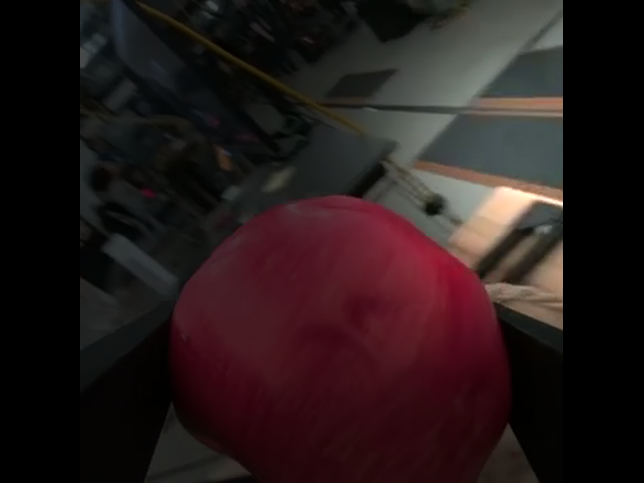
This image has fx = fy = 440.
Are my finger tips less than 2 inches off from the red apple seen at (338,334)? Yes
